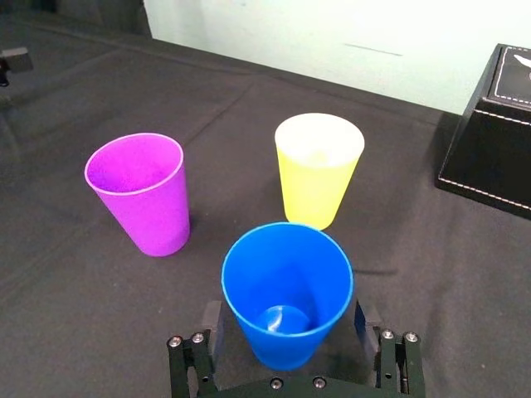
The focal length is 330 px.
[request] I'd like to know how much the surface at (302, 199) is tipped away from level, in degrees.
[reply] 81 deg
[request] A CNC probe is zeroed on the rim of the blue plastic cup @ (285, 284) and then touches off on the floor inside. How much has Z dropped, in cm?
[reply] 8cm
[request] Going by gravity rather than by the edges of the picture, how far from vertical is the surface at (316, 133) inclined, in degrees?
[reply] 13 deg
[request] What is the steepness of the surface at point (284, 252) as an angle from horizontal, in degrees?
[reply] 83 deg
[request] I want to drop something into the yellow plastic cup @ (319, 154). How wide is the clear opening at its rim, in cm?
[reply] 6cm
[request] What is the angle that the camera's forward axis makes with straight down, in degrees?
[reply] 44 deg
